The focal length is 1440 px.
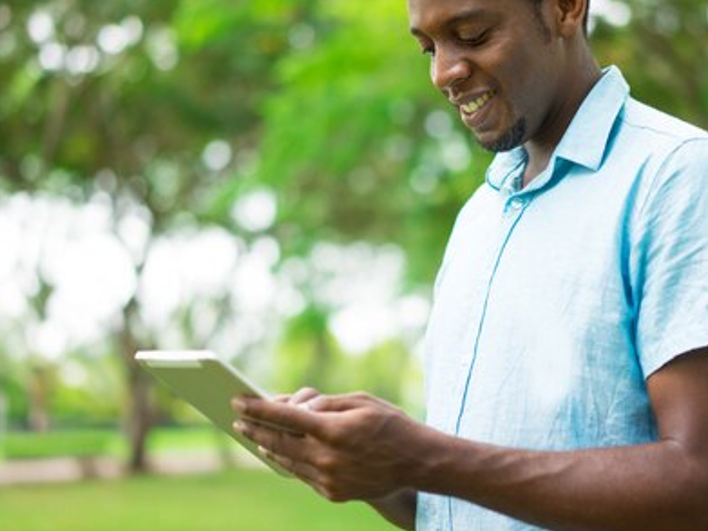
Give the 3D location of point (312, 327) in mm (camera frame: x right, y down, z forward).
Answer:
(-838, 1243, 29232)

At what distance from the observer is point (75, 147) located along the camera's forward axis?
2521 centimetres

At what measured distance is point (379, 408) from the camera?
5.95ft

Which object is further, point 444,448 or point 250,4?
point 250,4

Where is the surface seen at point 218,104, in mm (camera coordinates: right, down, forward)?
(-2306, -2741, 24578)

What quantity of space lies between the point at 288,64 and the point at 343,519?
19.8ft

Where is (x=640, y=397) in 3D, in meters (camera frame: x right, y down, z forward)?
(0.39, 0.18, 1.94)

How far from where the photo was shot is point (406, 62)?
16299 mm

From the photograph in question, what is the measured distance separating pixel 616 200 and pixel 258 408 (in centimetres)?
57

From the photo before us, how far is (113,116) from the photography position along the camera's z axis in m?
24.6

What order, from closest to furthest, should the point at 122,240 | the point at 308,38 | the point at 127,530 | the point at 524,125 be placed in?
1. the point at 524,125
2. the point at 127,530
3. the point at 308,38
4. the point at 122,240

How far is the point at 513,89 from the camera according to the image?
2176 mm

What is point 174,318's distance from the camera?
31.0 meters

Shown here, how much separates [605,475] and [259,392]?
1.54ft

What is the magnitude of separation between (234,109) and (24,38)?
4572 millimetres

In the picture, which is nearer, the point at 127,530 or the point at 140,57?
the point at 127,530

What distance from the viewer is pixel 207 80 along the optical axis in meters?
24.5

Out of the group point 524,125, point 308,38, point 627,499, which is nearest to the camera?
point 627,499

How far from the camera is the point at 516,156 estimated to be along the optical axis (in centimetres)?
240

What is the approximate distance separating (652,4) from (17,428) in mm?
42784

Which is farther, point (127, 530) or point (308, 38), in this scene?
point (308, 38)

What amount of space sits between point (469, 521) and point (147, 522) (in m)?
16.3

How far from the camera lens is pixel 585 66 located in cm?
226
